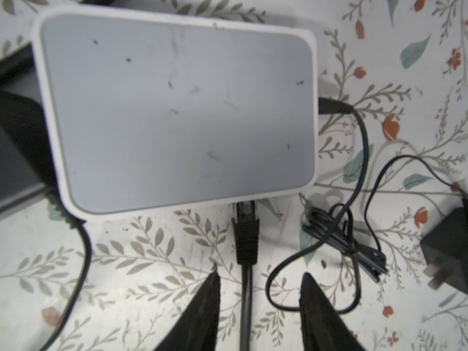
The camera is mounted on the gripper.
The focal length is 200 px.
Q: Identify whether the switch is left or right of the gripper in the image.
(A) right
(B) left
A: B
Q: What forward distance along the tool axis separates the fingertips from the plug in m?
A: 0.012 metres
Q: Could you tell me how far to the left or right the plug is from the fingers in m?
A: Left 0.005 metres
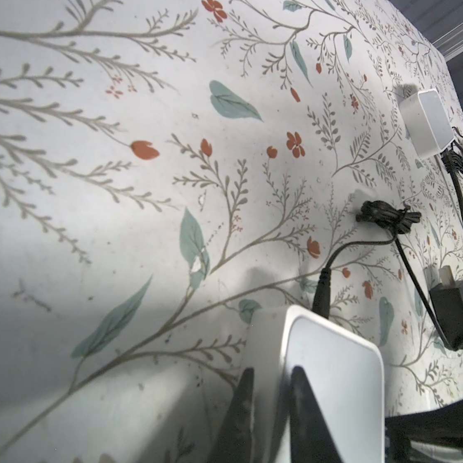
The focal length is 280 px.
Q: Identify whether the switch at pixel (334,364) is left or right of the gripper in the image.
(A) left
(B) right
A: B
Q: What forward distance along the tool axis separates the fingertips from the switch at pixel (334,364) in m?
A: 0.016 metres
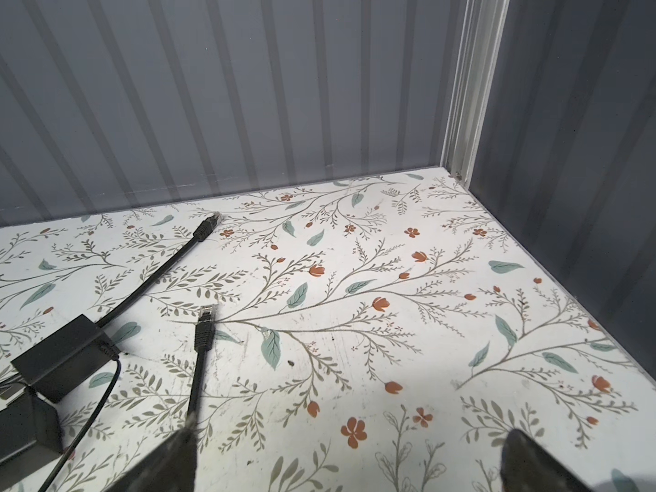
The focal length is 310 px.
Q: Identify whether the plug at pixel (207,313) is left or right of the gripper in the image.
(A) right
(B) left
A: B
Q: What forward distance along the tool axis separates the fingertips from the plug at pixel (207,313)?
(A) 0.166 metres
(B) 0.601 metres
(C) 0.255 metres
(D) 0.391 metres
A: A
